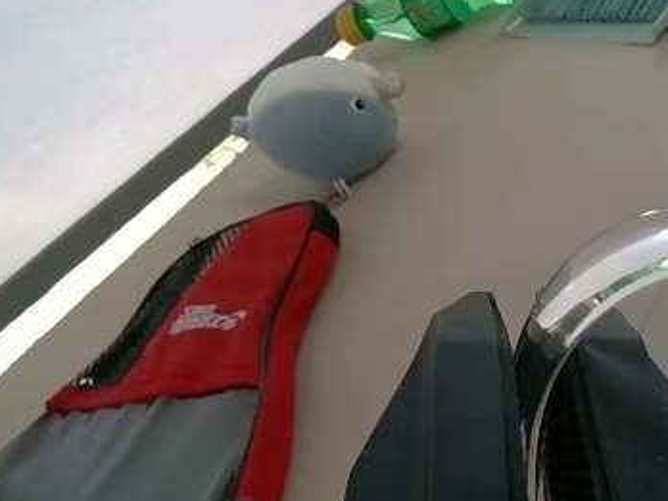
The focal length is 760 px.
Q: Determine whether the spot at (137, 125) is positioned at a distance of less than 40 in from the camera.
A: Yes.
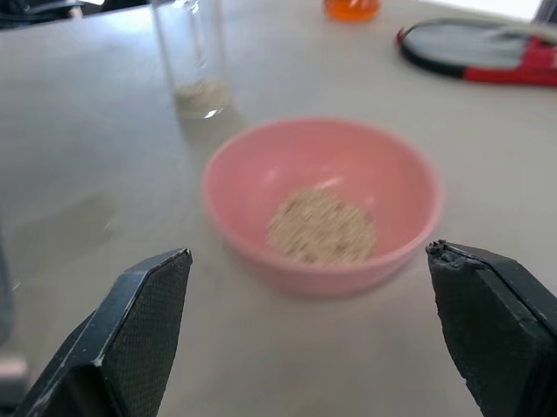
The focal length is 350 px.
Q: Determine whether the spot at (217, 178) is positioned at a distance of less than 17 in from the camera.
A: Yes.
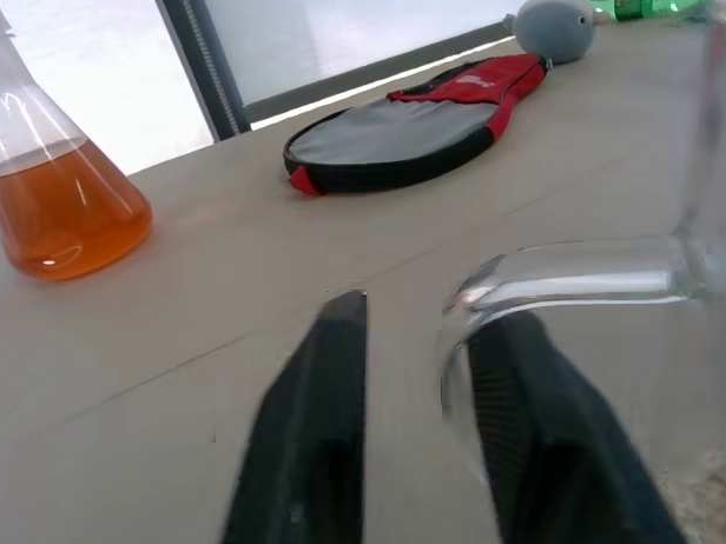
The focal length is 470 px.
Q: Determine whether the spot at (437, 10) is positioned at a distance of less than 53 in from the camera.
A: Yes.
